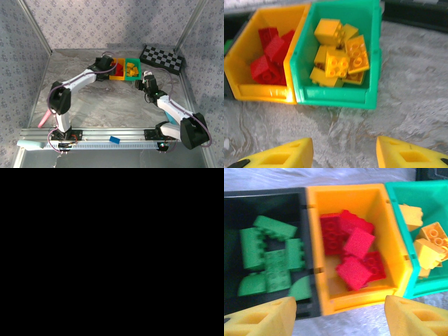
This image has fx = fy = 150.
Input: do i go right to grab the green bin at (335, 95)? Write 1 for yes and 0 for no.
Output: 0
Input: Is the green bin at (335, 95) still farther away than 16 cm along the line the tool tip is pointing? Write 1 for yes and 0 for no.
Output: 0
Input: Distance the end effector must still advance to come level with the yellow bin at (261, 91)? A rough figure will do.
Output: approx. 14 cm
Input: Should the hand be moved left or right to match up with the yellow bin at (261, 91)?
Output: left
